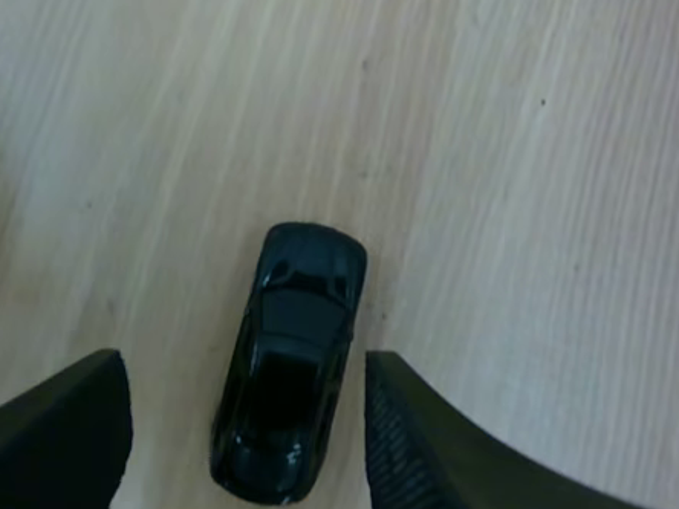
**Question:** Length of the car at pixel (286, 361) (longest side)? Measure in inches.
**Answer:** Roughly 2.7 inches.

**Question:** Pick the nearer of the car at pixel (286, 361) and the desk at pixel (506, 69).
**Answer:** The nearer one is the car.

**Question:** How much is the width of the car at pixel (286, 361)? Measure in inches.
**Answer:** It measures about 1.0 inches.

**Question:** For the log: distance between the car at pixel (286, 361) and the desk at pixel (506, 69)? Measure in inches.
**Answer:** Around 4.1 inches.

